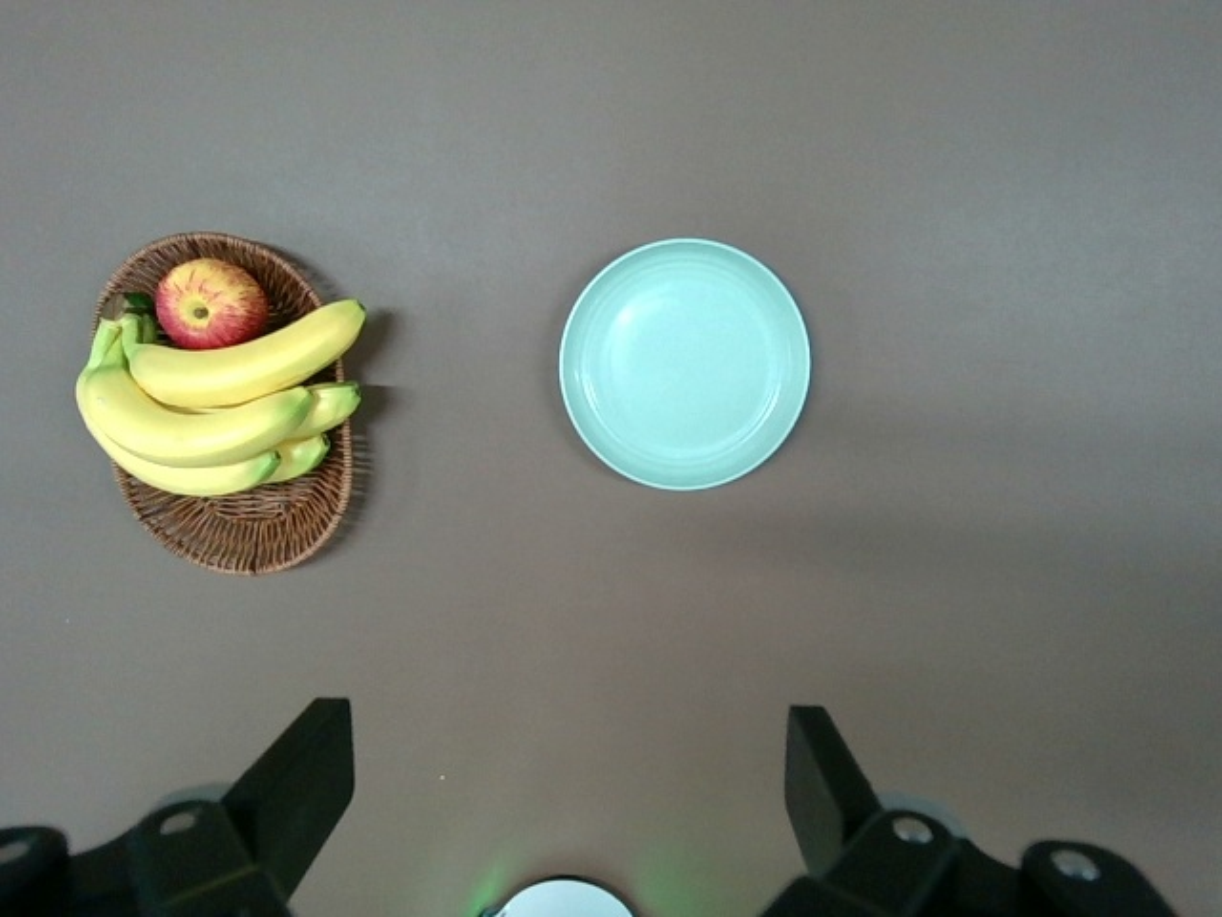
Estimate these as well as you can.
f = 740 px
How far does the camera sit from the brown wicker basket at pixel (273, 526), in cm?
Approx. 64.2 cm.

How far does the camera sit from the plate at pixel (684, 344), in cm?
Approx. 60.8 cm.

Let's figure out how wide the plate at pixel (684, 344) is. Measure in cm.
Approx. 20.1 cm.

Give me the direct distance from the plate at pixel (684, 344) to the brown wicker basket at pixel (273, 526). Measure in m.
Approx. 0.387 m.

